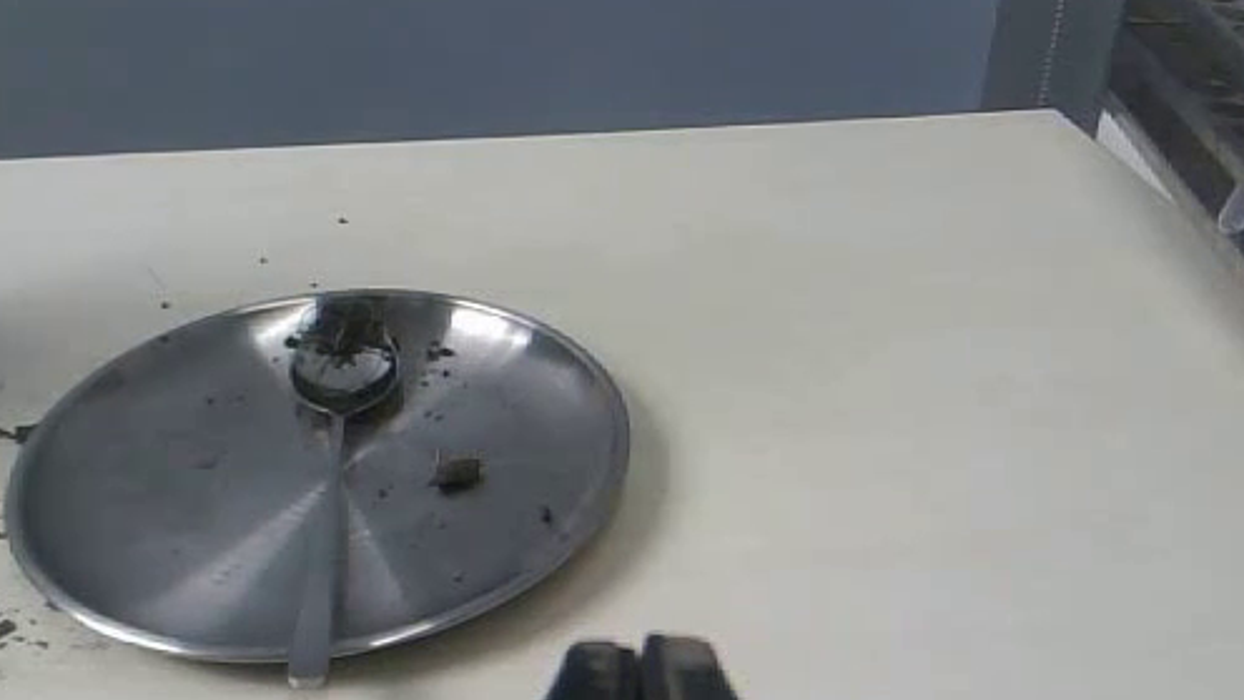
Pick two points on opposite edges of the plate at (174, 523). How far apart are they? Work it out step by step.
Actual span ≈ 20.0 cm
Opposite edges: (39, 587), (601, 364)
Span in the image = √((601 - 39)² + (587 - 364)²) = 605 px
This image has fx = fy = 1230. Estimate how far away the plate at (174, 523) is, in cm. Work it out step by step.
Distance from the camera = focal length · actual span / span in the image = 1230 · 20.0 / 605 = 40.7 cm
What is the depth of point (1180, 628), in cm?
38.2
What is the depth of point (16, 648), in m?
0.370
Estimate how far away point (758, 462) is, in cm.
44.7
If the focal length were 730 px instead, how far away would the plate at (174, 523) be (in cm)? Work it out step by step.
Distance from the camera = focal length · actual span / span in the image = 730 · 20.0 / 605 = 24.1 cm
